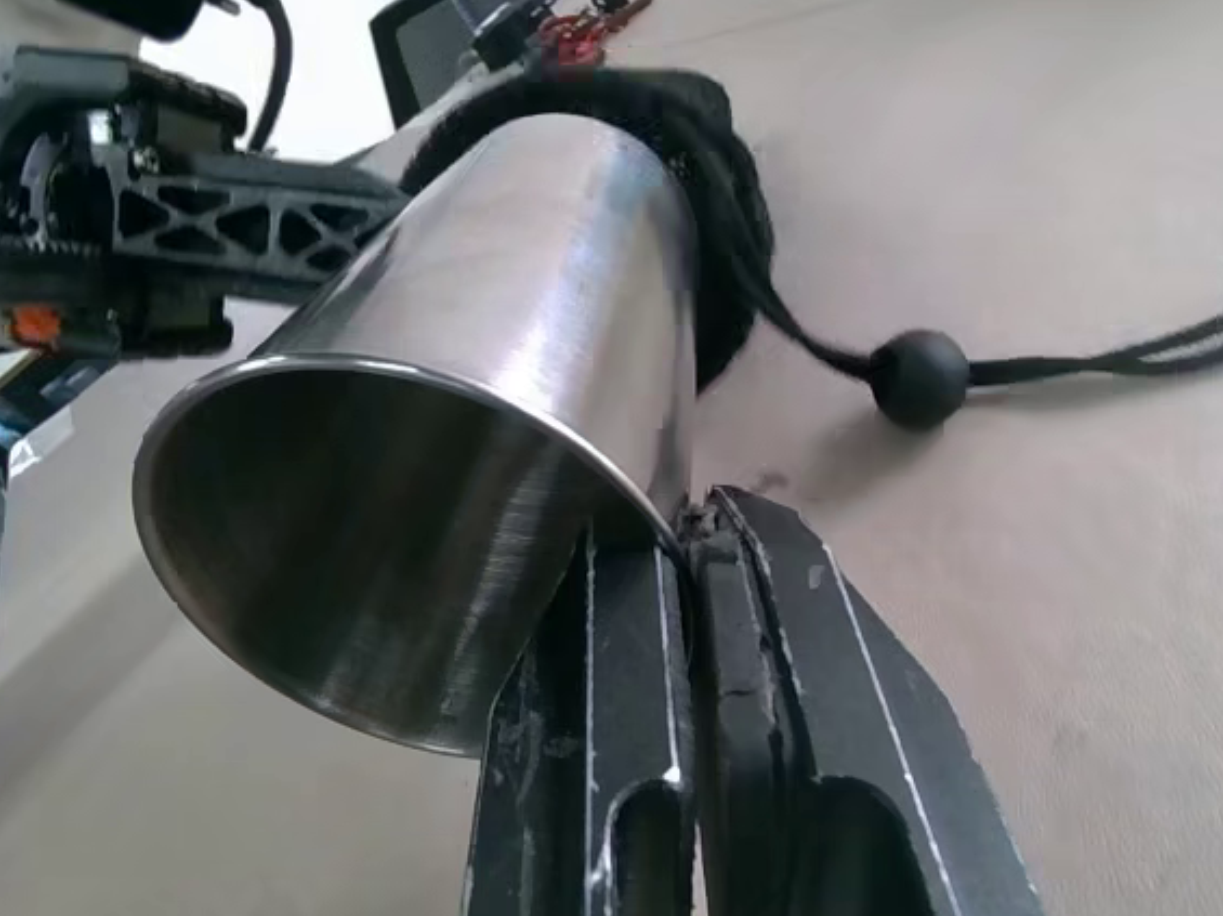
Question: Would the small round black bead make it through a 30 millimeters-wide passage?
Answer: Yes.

Question: At what distance from the camera does the metal cup appear? No need to be exact.
Answer: Approximately 74 millimeters.

Question: depth from camera for the small round black bead
No need to be exact.
Answer: Approximately 142 millimeters.

Question: Checking: how far is the small round black bead near [918, 375] from the metal cup near [470, 354]? No need to be exact.
Answer: Approximately 94 millimeters.

